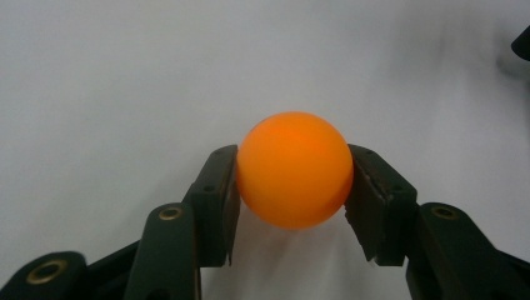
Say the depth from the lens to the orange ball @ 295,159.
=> Around 6.9 cm.
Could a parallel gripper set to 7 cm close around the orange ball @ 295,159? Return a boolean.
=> True
